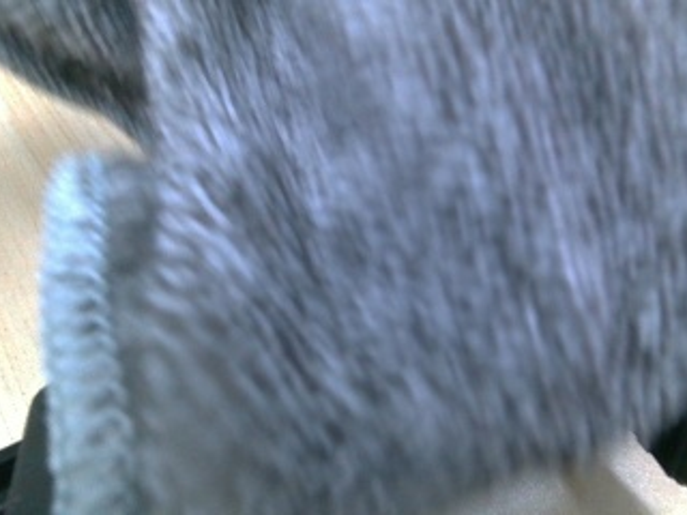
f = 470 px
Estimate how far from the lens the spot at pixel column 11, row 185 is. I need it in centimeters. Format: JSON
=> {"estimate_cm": 13.7}
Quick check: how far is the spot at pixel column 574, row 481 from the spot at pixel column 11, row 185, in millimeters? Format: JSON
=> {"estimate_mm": 159}
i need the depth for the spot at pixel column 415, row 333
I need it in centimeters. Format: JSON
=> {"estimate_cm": 5.1}
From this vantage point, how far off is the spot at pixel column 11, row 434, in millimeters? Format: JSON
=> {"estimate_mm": 102}
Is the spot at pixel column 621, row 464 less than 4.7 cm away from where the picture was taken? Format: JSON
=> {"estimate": false}
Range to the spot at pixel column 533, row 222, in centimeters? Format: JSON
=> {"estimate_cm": 5.1}
